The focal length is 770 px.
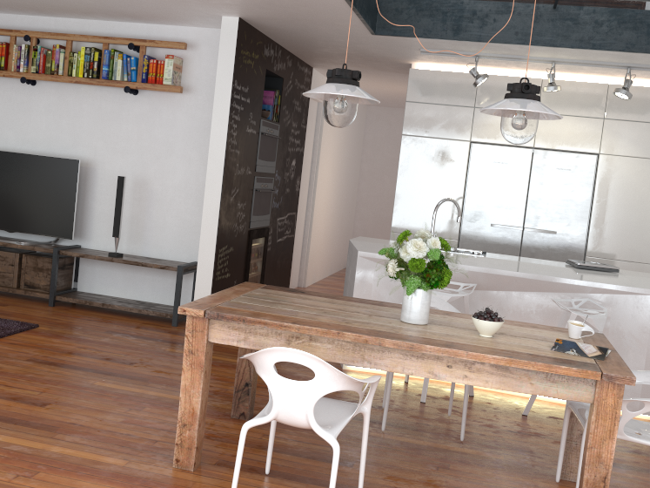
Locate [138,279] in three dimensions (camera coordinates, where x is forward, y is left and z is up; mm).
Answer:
(6817, 1648, -311)

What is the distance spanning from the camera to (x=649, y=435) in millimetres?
3536

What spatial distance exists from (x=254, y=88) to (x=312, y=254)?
3.37m

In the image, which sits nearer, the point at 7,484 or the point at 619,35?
the point at 7,484

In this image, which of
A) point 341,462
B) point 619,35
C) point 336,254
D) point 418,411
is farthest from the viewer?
point 336,254

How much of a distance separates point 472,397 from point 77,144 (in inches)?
161

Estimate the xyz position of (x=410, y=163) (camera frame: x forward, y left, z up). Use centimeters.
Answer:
(720, -80, 75)

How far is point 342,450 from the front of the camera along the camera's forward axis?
3949 mm

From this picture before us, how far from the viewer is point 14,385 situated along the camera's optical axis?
4.37m

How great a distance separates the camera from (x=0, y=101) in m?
7.00

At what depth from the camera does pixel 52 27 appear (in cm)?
684

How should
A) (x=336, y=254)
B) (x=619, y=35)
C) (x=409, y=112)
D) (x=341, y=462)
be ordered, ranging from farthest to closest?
(x=336, y=254) > (x=409, y=112) > (x=619, y=35) > (x=341, y=462)

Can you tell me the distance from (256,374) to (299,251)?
4.96 metres

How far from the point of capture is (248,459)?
368 cm

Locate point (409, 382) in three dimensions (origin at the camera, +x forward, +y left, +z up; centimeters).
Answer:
(544, -59, -97)

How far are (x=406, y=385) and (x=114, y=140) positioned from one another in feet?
11.1

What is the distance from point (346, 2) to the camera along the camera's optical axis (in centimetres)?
497

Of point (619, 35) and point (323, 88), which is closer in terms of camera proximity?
point (323, 88)

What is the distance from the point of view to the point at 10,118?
6990 mm

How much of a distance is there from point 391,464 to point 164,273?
11.5 feet

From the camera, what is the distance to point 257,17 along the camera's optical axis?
5851mm

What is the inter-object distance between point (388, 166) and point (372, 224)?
0.93 meters

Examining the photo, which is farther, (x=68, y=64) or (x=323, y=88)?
(x=68, y=64)
